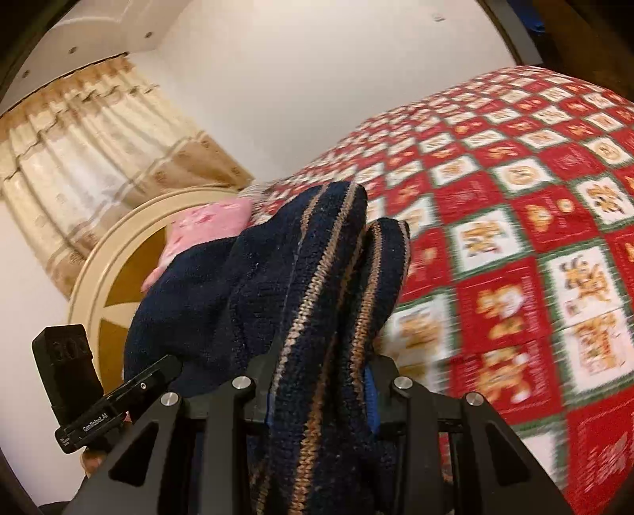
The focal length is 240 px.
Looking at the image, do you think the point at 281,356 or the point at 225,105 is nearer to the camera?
the point at 281,356

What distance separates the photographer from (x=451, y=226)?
0.873 feet

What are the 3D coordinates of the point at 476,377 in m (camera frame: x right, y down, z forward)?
(0.122, 0.081, 0.147)

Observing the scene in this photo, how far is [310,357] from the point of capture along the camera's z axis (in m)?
0.080

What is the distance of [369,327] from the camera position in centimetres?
9.5

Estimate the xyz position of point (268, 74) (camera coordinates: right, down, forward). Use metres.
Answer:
(-0.376, -1.490, 1.342)

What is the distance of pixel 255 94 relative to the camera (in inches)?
56.82

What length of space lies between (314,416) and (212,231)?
3.238 ft

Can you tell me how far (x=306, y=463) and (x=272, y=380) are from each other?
0.032m

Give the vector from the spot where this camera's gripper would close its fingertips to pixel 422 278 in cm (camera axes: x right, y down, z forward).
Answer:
(11.3, -3.0, 12.4)

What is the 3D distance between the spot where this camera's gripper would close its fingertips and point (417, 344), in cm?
12.2

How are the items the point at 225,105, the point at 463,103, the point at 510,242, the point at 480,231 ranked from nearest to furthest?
the point at 510,242, the point at 480,231, the point at 463,103, the point at 225,105

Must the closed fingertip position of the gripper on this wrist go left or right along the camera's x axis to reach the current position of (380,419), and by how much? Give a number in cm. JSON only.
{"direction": "right", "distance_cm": 1.8}

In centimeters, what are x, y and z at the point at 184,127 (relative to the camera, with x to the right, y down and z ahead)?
(-94.9, -102.6, 129.7)

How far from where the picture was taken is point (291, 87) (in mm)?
1403

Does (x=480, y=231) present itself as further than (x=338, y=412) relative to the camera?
Yes

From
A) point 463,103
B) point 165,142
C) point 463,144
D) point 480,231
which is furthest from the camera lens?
point 165,142

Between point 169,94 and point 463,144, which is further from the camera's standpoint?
point 169,94

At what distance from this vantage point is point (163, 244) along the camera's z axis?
3.586 ft

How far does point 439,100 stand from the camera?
691 mm

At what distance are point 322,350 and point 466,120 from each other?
636 millimetres

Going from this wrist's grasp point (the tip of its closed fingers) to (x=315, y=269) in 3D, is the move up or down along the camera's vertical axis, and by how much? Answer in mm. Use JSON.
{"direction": "up", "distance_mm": 38}

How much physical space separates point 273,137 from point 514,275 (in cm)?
188.2

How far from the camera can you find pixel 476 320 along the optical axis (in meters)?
0.178

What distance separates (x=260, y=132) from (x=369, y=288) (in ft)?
6.317

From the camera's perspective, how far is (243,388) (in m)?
0.075

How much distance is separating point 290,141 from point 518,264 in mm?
1843
